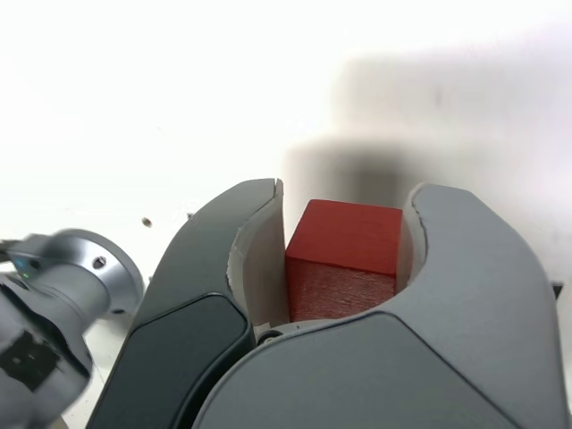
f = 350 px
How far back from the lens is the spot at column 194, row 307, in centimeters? 7.2 centimeters
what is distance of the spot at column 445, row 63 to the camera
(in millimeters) 199 millimeters
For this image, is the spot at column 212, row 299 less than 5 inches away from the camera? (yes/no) yes
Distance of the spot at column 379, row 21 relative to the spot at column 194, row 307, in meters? 0.191 meters
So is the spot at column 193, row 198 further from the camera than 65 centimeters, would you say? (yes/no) no
